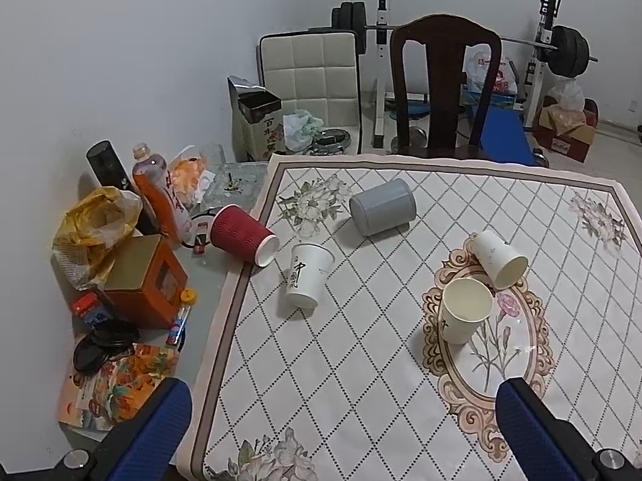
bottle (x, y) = column 159, row 194
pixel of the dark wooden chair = column 445, row 85
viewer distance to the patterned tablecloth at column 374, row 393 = 51 centimeters
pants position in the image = pants not visible
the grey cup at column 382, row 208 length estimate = 12 centimeters
